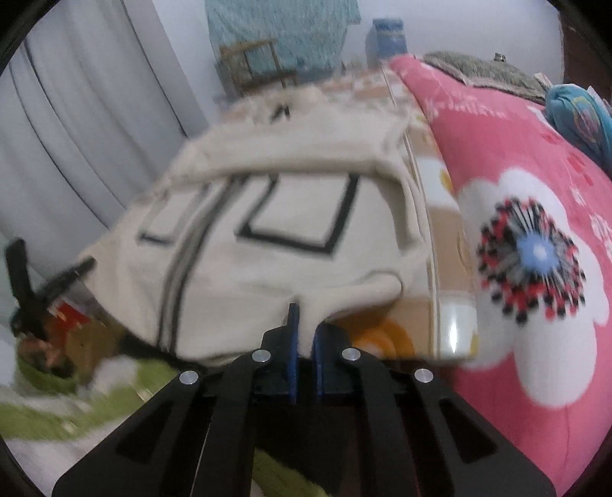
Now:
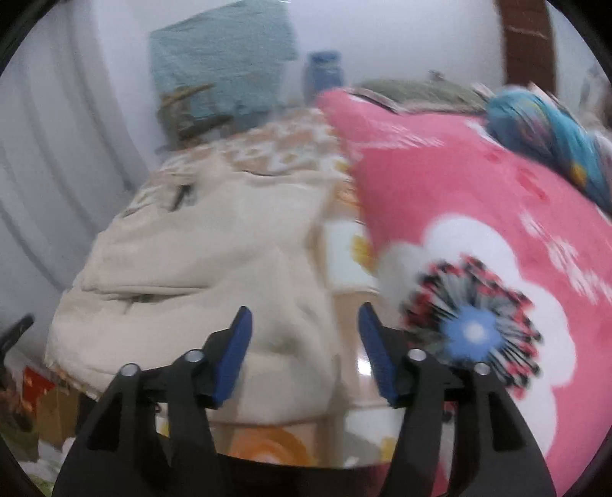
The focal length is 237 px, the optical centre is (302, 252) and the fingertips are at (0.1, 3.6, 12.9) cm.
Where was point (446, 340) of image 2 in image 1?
[520, 251]
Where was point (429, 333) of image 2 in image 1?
[506, 247]
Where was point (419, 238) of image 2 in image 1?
[496, 178]
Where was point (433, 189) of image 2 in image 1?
[503, 147]
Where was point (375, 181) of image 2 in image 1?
[452, 133]
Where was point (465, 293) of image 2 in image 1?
[532, 223]
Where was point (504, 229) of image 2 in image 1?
[558, 192]
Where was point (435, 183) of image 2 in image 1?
[505, 144]
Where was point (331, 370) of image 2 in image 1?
[428, 265]
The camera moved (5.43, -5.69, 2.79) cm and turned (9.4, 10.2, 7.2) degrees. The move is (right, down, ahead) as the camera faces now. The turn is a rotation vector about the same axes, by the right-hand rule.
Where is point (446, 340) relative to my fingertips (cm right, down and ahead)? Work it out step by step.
Match in image 1: (520, 251)
Lens distortion: too large to triangulate
Depth ≈ 13.5 cm
Right of the camera ≈ 10.1 cm
Down from the camera ≈ 6.2 cm
From the fingertips = (right, down, depth) - fingertips = (10.1, 6.2, 13.5) - (0.1, 3.6, 12.9) = (10.0, 2.6, 0.6) cm
Would the fingertips close on that exact spot? no
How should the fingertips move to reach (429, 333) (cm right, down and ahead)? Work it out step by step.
Match in image 1: (506, 247)
Lens distortion: too large to triangulate
Depth ≈ 14.9 cm
Right of the camera ≈ 9.4 cm
Down from the camera ≈ 6.0 cm
From the fingertips = (right, down, depth) - fingertips = (9.4, 6.0, 14.9) - (0.1, 3.6, 12.9) = (9.3, 2.4, 2.0) cm
Would the fingertips close on that exact spot? no
